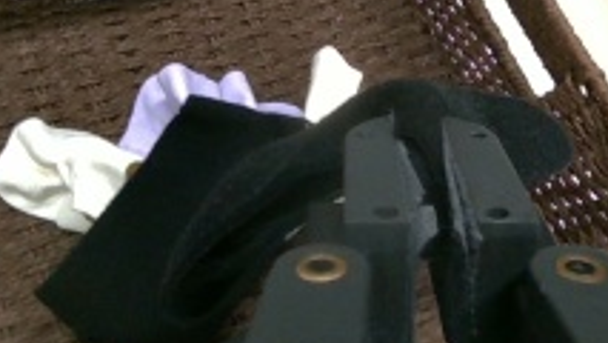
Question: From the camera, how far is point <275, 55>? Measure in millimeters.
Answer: 388

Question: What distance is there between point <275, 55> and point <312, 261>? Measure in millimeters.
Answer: 324

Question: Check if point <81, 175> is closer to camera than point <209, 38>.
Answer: Yes.

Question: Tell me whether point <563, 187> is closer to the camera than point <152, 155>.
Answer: No.

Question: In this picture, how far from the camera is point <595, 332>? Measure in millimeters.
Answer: 61

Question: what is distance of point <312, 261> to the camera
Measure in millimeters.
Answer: 75

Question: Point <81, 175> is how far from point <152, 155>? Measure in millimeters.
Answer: 39

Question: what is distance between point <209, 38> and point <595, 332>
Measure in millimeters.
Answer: 347

